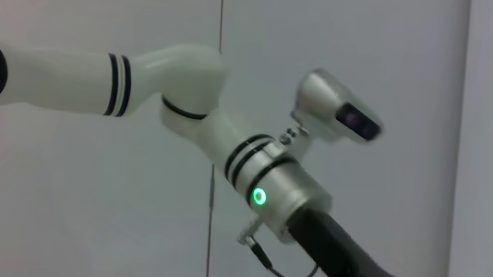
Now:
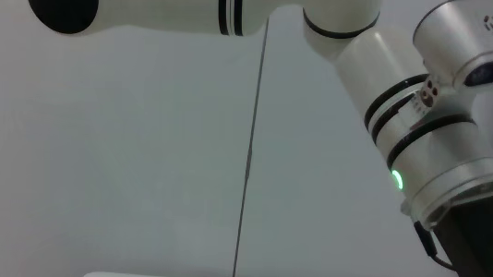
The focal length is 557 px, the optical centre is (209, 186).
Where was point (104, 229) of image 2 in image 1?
[70, 270]
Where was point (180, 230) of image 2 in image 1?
[148, 266]
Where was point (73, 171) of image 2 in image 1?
[34, 214]
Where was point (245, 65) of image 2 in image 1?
hidden
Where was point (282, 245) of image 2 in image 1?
[253, 275]
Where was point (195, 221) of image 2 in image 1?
[162, 256]
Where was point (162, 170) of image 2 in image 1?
[125, 207]
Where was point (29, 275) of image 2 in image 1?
out of view
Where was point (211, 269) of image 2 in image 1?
out of view
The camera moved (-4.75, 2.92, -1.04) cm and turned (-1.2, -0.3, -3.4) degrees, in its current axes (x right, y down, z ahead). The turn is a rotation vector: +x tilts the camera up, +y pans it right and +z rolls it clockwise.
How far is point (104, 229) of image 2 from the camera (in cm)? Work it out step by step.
Same point in image 1: (70, 270)
Lens distortion: small
Corrected for the turn = (70, 270) rotated by (1.2, 0.3, 3.4) degrees = (69, 250)
Parallax in x = 69 − 104 = -35 px
Pixels from centre = 69 − 209 = -140 px
Depth = (focal length × move right − pixels from centre × move ahead) ÷ parallax = (557 × (-4.75) − (-140) × (-1.04)) ÷ (-35) = (-2645.75 − 145.6) ÷ (-35) = -2791.35 ÷ (-35) = 79.8 cm
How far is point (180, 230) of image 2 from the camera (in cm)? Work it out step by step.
Same point in image 1: (148, 266)
Lens distortion: small
Corrected for the turn = (148, 266) rotated by (1.2, 0.3, 3.4) degrees = (147, 250)
Parallax in x = 147 − 180 = -33 px
Pixels from centre = 147 − 209 = -62 px
Depth = (focal length × move right − pixels from centre × move ahead) ÷ parallax = (557 × (-4.75) − (-62) × (-1.04)) ÷ (-33) = (-2645.75 − 64.48) ÷ (-33) = -2710.23 ÷ (-33) = 82.1 cm
